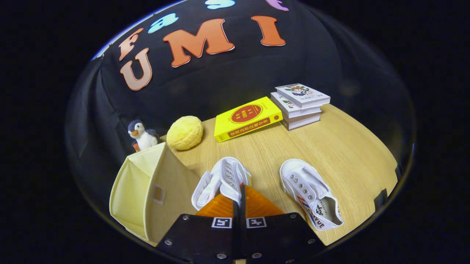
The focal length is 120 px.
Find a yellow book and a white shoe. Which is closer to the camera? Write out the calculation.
Yellow book: at (258, 113), depth ≈ 43.8 cm
White shoe: at (304, 184), depth ≈ 17.1 cm
Depths: 17.1 < 43.8
Closer: white shoe
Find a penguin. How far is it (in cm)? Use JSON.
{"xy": [145, 136], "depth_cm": 48.0}
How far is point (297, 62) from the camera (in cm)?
52.7
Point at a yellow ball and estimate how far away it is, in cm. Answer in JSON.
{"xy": [185, 131], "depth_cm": 41.8}
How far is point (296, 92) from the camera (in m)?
0.457
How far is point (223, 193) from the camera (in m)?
0.116
